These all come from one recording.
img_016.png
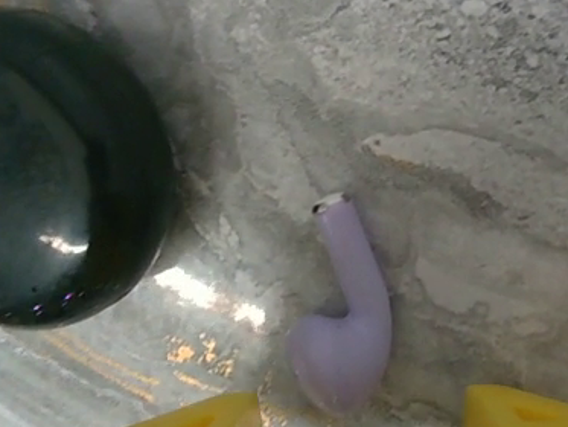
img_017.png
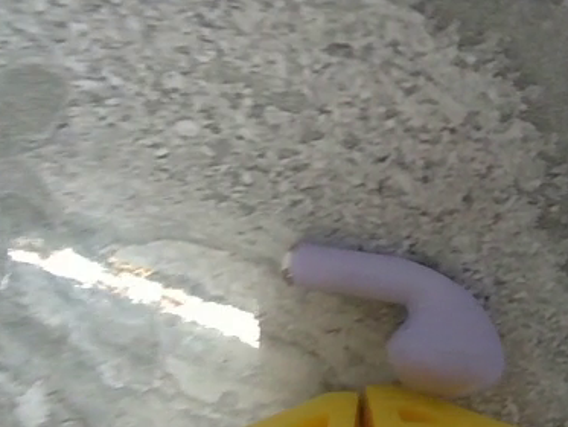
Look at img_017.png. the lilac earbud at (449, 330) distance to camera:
8 cm
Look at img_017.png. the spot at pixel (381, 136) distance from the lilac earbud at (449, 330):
3 cm
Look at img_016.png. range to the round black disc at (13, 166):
9 cm
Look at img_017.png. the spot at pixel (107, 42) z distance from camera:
8 cm
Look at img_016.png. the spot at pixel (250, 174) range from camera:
10 cm
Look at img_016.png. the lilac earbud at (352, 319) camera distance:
9 cm
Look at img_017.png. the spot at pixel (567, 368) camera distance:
8 cm
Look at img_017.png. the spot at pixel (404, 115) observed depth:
8 cm
